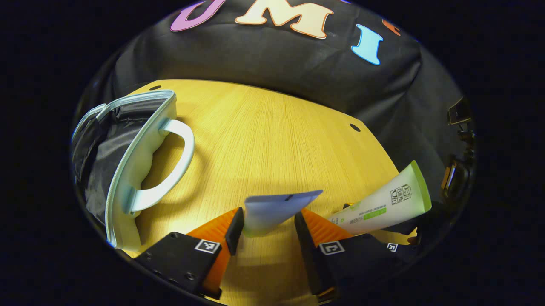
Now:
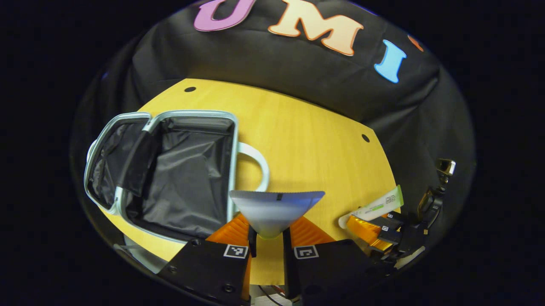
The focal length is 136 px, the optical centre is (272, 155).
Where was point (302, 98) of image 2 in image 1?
[275, 90]
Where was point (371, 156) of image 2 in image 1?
[365, 145]
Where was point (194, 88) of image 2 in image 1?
[159, 86]
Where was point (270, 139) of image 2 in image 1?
[223, 124]
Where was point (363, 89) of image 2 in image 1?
[344, 74]
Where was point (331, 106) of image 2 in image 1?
[310, 97]
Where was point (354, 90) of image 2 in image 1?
[334, 75]
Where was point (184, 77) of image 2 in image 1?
[155, 79]
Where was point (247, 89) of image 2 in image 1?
[213, 83]
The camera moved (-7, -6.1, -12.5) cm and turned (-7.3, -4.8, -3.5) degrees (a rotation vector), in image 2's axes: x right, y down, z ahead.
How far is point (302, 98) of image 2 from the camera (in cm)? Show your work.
Same point in image 1: (275, 90)
Lens distortion: too large to triangulate
Depth by eye ≈ 58.3 cm
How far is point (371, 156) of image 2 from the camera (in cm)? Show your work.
Same point in image 1: (365, 145)
Lens distortion: too large to triangulate
Depth by eye ≈ 48.9 cm
